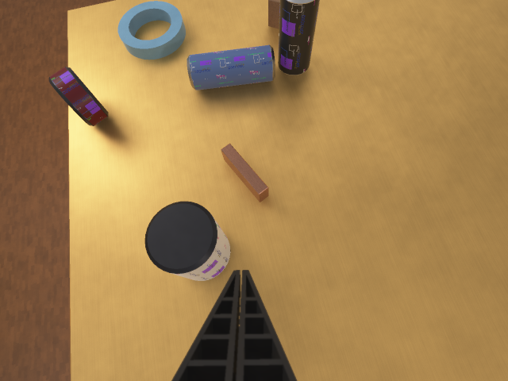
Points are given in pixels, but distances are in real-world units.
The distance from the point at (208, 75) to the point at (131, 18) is 213mm.
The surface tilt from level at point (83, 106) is 65°.
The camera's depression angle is 69°.
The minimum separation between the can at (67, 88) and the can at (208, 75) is 134mm.
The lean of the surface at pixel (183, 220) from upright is 90°.
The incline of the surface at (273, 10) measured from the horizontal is 90°.
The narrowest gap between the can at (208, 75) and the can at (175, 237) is 219mm.
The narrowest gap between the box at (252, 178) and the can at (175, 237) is 66mm.
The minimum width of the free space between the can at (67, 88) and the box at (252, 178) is 191mm.
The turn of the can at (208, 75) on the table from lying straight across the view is 6°.
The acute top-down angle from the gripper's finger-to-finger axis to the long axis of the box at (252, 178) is 53°.
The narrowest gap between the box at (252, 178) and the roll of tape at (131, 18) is 234mm.
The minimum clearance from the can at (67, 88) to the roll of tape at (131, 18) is 101mm.
